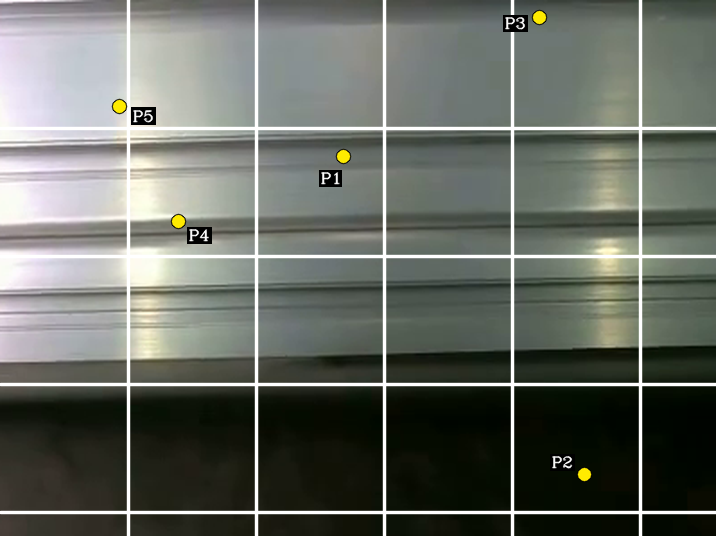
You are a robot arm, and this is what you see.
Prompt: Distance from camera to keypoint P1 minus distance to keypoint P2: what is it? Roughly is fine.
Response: Keypoint P1 sits 0.03m further back.

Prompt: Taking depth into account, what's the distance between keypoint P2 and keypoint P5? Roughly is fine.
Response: roughly 0.15m

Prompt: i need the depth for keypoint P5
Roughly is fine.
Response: Approximately 0.20m.

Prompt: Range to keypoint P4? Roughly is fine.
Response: Roughly 0.19m.

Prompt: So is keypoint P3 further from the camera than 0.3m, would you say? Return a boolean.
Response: False

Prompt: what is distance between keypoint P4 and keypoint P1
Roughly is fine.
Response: Just about 0.05m.

